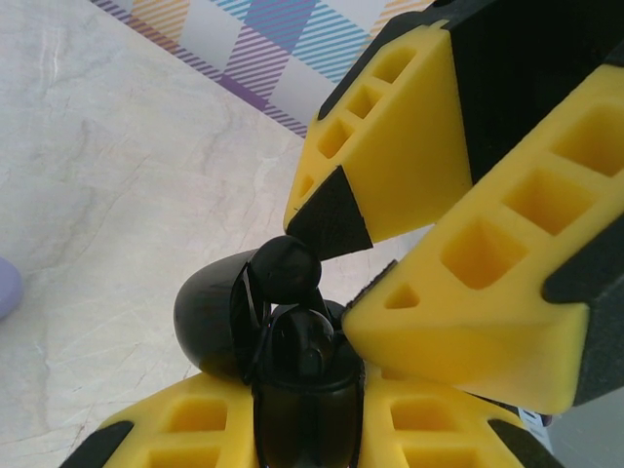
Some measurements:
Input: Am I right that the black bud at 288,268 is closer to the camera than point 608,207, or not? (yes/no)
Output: no
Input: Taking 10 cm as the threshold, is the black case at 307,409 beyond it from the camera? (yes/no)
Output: no
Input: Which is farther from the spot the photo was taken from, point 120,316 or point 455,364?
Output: point 120,316
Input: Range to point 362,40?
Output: 57.2 cm
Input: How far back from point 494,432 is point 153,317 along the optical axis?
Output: 22.9 cm
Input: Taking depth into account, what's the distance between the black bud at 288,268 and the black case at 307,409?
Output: 2.8 cm
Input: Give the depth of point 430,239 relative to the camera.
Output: 6.5 cm
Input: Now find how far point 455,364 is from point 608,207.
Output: 3.2 cm
